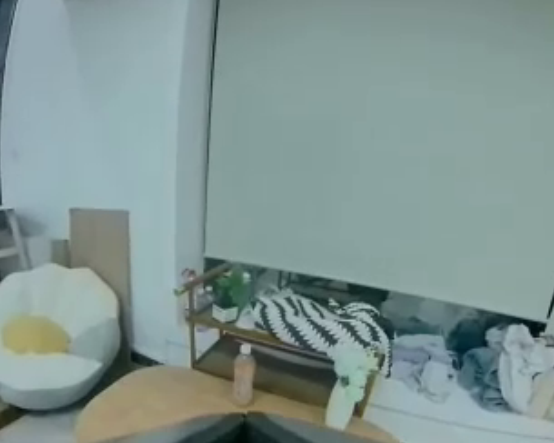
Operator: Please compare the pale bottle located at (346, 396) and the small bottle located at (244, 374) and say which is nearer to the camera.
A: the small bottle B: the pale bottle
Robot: B
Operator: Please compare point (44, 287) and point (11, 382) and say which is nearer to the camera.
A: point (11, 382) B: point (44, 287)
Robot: A
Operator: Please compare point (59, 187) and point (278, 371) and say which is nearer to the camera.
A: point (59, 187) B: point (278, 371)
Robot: B
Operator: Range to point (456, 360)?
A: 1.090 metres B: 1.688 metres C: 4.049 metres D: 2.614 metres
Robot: A
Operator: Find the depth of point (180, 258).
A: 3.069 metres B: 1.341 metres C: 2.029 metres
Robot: B
